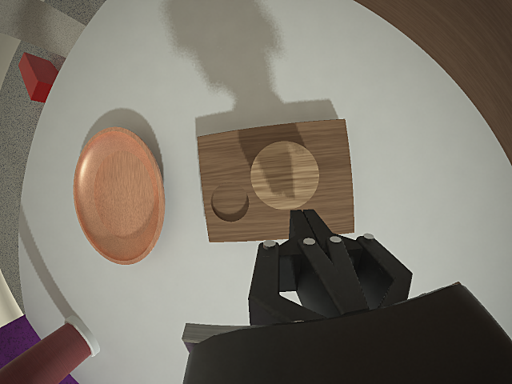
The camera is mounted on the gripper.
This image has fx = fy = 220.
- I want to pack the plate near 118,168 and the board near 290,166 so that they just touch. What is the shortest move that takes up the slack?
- Roughly 4 cm.
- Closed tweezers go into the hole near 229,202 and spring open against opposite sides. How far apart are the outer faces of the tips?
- Roughly 3 cm.
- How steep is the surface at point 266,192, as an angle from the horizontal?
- Roughly 0 degrees.
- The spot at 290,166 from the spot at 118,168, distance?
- Roughly 18 cm.
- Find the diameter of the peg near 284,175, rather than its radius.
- Roughly 4 cm.
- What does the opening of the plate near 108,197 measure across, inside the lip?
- Roughly 14 cm.
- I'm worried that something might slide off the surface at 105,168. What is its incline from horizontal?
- Roughly 0 degrees.
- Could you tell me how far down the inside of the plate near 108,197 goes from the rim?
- Roughly 2 cm.
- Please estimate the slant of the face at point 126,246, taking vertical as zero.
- Roughly 61 degrees.
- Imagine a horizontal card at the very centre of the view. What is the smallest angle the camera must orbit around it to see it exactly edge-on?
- Roughly 79 degrees.
